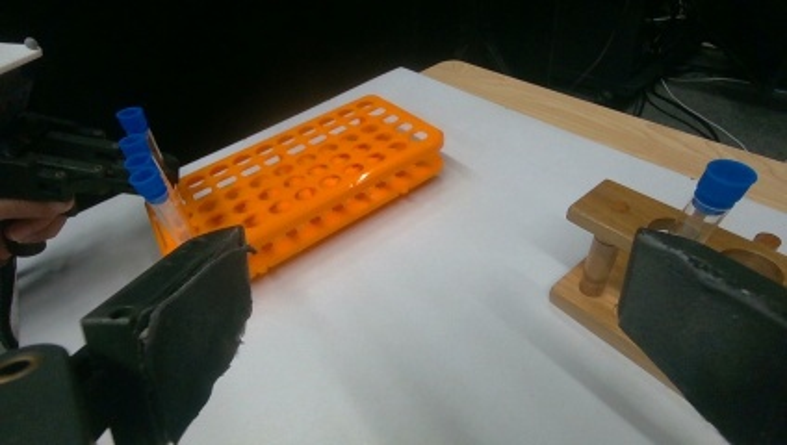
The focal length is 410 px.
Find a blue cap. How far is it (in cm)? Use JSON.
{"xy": [728, 178], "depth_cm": 15.6}
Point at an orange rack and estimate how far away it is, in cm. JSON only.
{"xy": [294, 188], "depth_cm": 32.5}
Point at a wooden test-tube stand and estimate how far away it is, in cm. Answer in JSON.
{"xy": [613, 210], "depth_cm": 20.6}
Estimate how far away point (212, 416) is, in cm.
24.7
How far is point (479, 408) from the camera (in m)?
0.227
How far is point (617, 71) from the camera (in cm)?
141.5
